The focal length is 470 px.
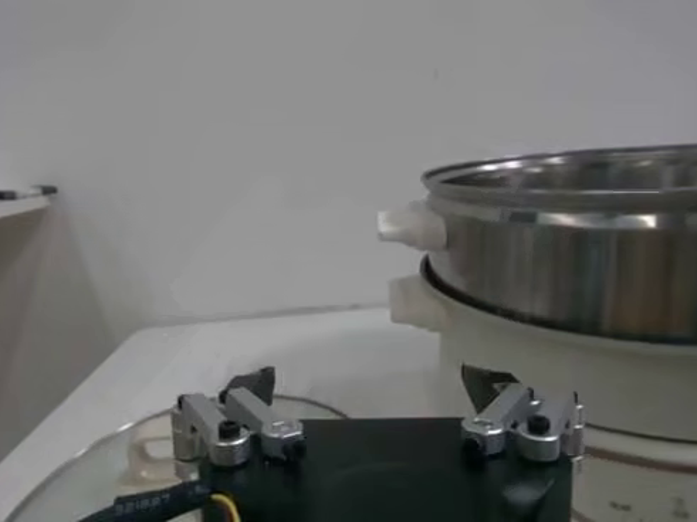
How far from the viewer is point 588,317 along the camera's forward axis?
232mm

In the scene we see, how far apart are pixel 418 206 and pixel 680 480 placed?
0.698ft

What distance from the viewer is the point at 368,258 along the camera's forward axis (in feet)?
2.24

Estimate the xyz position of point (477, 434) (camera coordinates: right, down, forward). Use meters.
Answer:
(0.041, 0.055, 0.148)

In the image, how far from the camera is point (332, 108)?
0.62 m

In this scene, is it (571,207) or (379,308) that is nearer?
(571,207)

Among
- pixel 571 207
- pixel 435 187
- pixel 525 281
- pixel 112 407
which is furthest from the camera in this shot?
pixel 112 407

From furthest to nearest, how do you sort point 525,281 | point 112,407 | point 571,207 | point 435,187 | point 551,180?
point 112,407
point 551,180
point 435,187
point 525,281
point 571,207

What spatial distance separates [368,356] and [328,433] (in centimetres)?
38.9

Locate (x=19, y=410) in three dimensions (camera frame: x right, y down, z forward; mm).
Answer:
(-523, 237, 727)

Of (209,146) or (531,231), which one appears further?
(209,146)

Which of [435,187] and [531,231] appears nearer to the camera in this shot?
[531,231]

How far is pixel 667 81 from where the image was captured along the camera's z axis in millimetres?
628

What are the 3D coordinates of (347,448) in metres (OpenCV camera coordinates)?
(-0.001, 0.062, 0.153)

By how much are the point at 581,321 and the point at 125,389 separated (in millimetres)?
475

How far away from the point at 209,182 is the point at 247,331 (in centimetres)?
21.3

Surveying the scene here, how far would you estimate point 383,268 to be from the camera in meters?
0.69

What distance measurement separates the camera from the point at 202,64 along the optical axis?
0.60 m

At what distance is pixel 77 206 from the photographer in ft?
2.11

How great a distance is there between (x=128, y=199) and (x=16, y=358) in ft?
1.03

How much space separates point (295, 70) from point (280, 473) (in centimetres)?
56.3

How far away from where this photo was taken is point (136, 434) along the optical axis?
1.064 feet

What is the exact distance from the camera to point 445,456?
0.482ft
